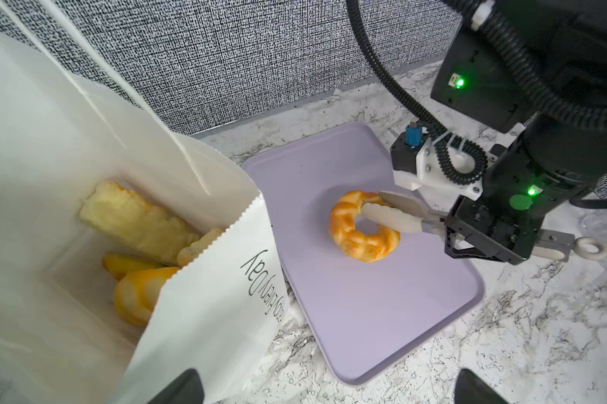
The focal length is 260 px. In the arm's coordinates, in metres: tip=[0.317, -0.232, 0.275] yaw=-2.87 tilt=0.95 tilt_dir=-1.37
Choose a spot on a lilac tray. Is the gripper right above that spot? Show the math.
Lilac tray: pixel (374, 308)
Where the gripper would land: (302, 380)
Gap right in the picture ≈ 0.102 m
Gap up in the picture ≈ 0.086 m
Picture right, in the arm's axes = (cos(yaw), sin(yaw)) = (cos(-2.87), sin(-2.87)) = (-0.963, -0.268)
Picture up, in the arm's axes = (-sin(yaw), cos(yaw)) = (0.268, -0.963)
Move = gap right · picture right + gap up · picture up = 0.102 · (-0.963, -0.268) + 0.086 · (0.268, -0.963) = (-0.075, -0.110) m
Target = tip + move = (0.317, -0.232) + (-0.075, -0.110) = (0.242, -0.342) m
Length of the move = √((-0.075)² + (-0.110)²) = 0.133 m
Lined up (within 0.02 m)? 0.133 ≥ 0.02, so no
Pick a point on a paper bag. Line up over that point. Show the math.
Paper bag: pixel (33, 146)
Where the gripper would land: (302, 380)
Gap right in the picture ≈ -0.220 m
Gap up in the picture ≈ 0.156 m
Picture right, in the arm's axes = (cos(yaw), sin(yaw)) = (cos(-2.87), sin(-2.87)) = (-0.963, -0.268)
Picture up, in the arm's axes = (-sin(yaw), cos(yaw)) = (0.268, -0.963)
Move = gap right · picture right + gap up · picture up = -0.220 · (-0.963, -0.268) + 0.156 · (0.268, -0.963) = (0.254, -0.091) m
Target = tip + move = (0.317, -0.232) + (0.254, -0.091) = (0.571, -0.323) m
Length of the move = √(0.254² + (-0.091)²) = 0.270 m
Lined up before the move (within 0.02 m)? 0.270 ≥ 0.02, so no
